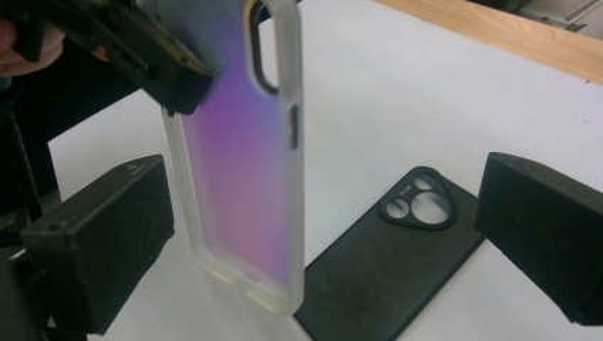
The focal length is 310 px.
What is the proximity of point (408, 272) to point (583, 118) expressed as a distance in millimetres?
220

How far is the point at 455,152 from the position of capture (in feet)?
0.922

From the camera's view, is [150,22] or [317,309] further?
[317,309]

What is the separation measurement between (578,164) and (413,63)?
19.4cm

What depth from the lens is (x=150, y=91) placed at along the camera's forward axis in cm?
12.4

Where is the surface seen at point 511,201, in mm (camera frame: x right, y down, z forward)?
(54, 8, 79)

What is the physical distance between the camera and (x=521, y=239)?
77mm

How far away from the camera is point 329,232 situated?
0.259 m

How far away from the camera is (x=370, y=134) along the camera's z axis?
31.5 cm

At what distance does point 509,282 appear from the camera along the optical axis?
21.0 cm

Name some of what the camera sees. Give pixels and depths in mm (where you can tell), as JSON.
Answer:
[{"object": "mat underneath", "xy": [384, 262], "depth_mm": 226}, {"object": "case", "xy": [242, 164]}]

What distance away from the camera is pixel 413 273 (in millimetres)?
217

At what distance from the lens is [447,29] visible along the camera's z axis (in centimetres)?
42.5

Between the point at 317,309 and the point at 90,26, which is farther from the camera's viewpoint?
the point at 317,309

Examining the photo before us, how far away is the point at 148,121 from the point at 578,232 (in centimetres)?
43.6

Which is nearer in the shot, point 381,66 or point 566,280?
point 566,280

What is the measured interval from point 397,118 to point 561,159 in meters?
0.141

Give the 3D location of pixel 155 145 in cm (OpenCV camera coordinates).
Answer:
(-17.6, -3.0, 37.3)
